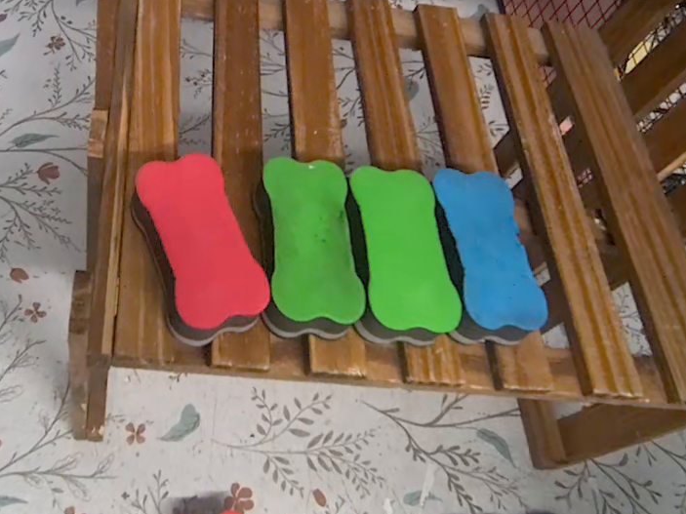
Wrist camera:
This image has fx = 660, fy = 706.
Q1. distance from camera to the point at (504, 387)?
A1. 12.0 inches

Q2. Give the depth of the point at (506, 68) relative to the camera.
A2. 15.2 inches

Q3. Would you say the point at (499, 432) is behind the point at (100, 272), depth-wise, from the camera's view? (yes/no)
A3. Yes

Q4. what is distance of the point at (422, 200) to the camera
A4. 11.9 inches

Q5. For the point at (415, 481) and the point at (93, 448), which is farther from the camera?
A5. The point at (415, 481)

